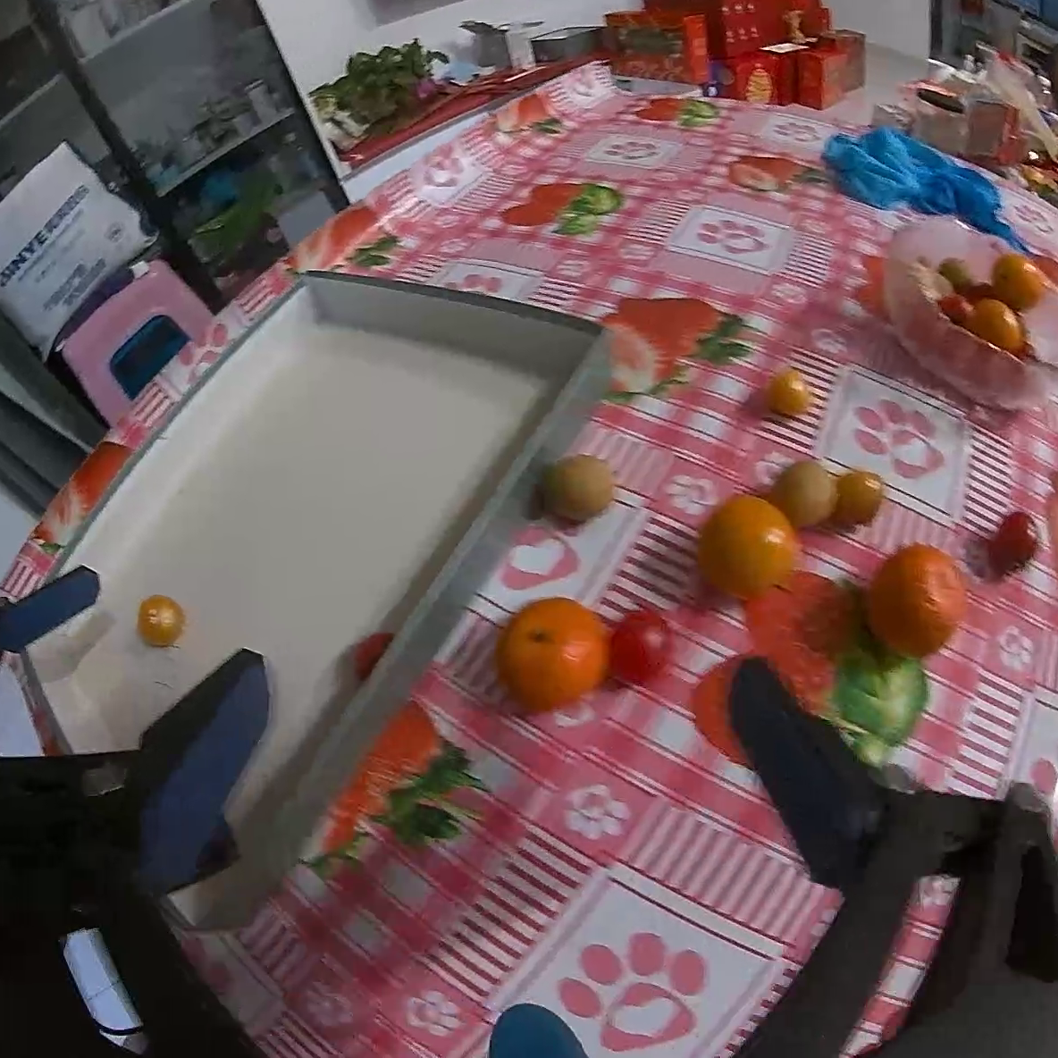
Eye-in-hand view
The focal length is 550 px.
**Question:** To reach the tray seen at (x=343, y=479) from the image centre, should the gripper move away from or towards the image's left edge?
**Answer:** towards

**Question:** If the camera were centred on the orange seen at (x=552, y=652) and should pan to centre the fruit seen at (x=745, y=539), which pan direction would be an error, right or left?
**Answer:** left

